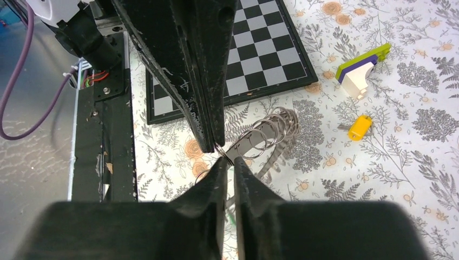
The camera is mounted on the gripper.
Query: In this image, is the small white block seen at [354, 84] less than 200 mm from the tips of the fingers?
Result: nope
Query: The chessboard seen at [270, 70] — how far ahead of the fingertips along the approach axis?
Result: 28.3 cm
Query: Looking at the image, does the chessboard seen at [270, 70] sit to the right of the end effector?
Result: yep
